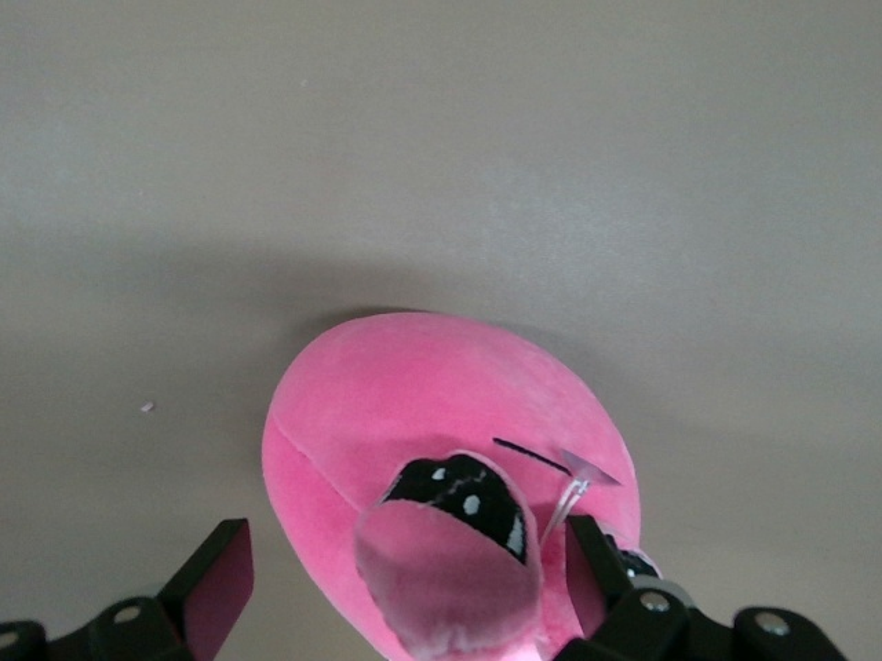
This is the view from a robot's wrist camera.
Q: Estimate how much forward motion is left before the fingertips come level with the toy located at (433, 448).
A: 2.1 cm.
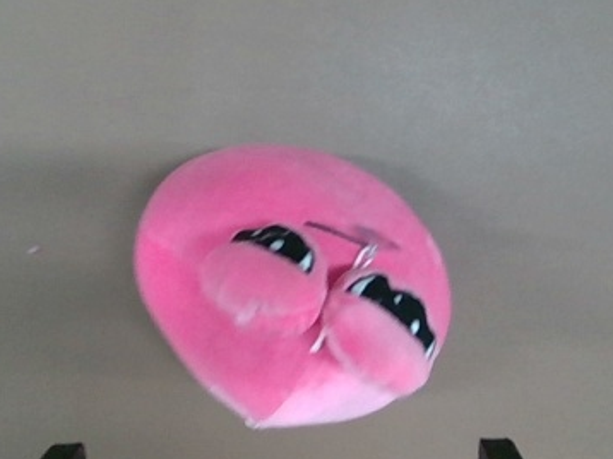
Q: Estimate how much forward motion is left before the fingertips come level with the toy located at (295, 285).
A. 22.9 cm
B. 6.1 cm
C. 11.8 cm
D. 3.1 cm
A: C.
